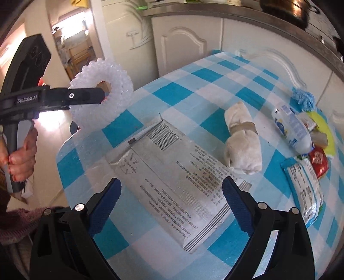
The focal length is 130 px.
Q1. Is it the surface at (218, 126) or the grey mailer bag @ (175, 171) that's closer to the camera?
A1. The grey mailer bag @ (175, 171).

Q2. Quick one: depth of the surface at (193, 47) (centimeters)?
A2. 46.5 cm.

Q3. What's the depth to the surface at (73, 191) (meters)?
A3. 0.135 m.

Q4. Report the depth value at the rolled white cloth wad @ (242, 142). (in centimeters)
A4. 13.0 cm.

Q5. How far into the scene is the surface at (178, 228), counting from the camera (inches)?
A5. 4.5 in.

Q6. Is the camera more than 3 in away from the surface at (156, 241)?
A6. Yes.

